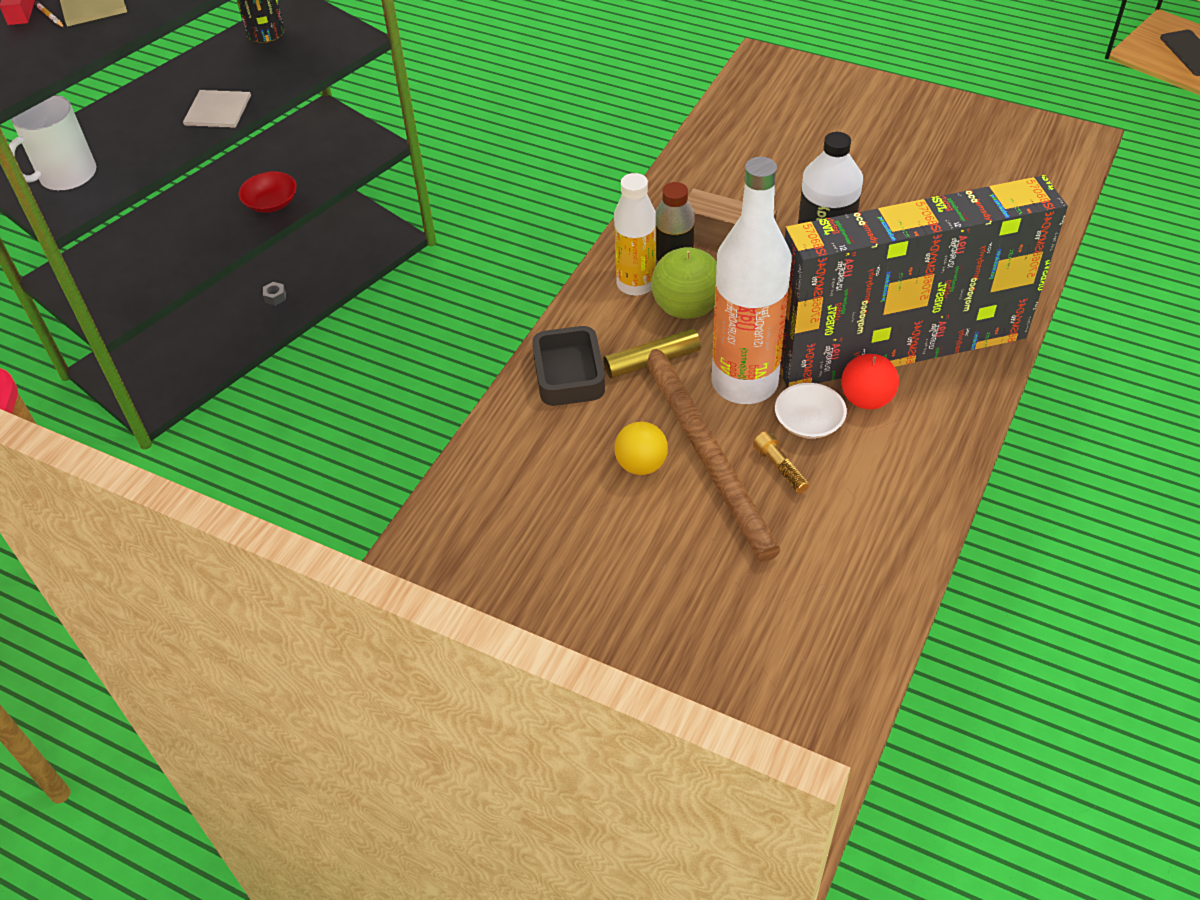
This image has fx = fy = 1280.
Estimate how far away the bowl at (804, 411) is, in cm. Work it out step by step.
Physical size: about 7.6 cm
Endpoints: (775, 411), (845, 411)
Size in the image = 845 - 775 = 70 px
Depth = focal length * physical size / size in the image = 1280 * 7.6 / 70 = 139.0 cm
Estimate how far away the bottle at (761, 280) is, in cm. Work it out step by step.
Physical size: about 7.4 cm
Endpoints: (716, 278), (788, 282)
Size in the image = sqrt((788 - 716)^2 + (282 - 278)^2) = 72 px
Depth = focal length * physical size / size in the image = 1280 * 7.4 / 72 = 131.6 cm
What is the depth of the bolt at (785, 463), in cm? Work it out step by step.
Physical size: about 7.8 cm
Endpoints: (758, 435), (807, 486)
Size in the image = sqrt((807 - 758)^2 + (486 - 435)^2) = 71 px
Depth = focal length * physical size / size in the image = 1280 * 7.8 / 71 = 140.6 cm
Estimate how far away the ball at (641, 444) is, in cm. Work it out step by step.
Physical size: about 5.4 cm
Endpoints: (641, 422), (641, 474)
Size in the image = 474 - 422 = 52 px
Depth = focal length * physical size / size in the image = 1280 * 5.4 / 52 = 132.9 cm
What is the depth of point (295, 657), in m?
0.763
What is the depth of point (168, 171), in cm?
197.7
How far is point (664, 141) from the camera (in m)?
2.720
